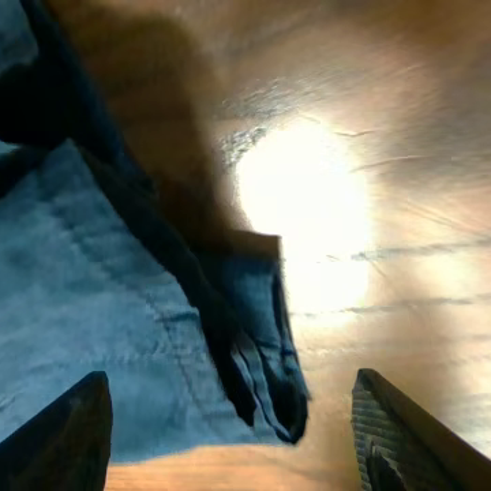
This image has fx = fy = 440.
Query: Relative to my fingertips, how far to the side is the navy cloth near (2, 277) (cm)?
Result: left by 6.4 centimeters
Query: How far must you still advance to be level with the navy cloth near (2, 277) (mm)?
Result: roughly 37 millimeters
